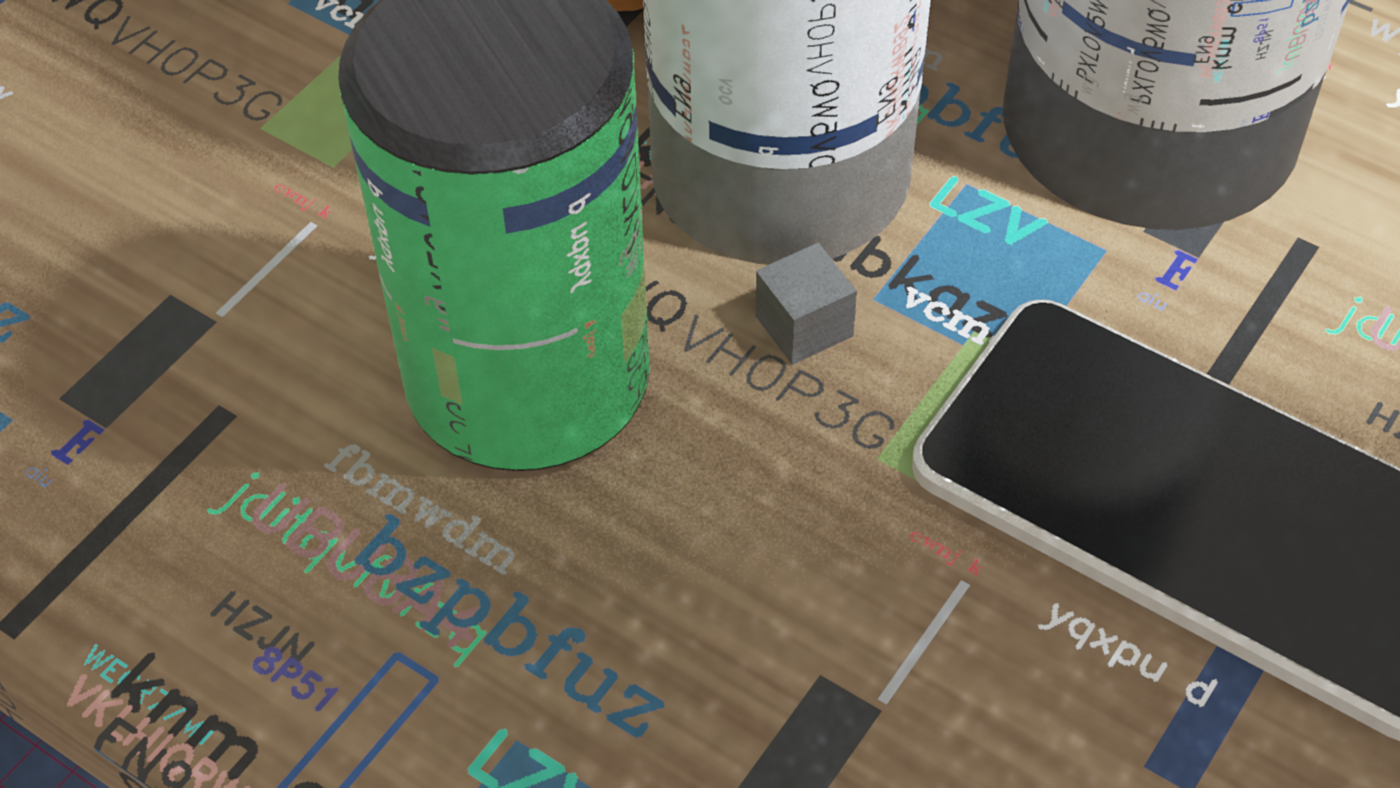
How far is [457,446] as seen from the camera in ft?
1.732

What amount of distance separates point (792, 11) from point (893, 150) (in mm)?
72

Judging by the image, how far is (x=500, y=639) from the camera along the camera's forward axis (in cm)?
50.5

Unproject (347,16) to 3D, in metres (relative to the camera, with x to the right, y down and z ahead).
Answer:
(-0.110, -0.118, 0.637)

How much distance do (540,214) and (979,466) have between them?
0.462 ft

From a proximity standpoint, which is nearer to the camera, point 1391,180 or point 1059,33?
point 1059,33

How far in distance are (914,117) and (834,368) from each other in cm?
7.4

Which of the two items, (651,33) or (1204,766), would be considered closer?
(1204,766)

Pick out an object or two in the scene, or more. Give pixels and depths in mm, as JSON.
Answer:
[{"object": "block", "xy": [805, 303], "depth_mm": 542}]

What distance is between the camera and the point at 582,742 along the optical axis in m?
0.488

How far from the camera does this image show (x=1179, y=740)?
0.486 m

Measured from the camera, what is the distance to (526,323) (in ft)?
1.579

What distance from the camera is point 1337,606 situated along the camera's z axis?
498 mm

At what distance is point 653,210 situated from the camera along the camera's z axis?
0.588 m

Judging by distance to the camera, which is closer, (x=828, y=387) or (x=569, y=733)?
(x=569, y=733)

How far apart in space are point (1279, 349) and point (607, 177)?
20.5cm

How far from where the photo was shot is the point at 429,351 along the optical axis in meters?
0.499

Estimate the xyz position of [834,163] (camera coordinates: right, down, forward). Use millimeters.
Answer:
(36, -61, 544)
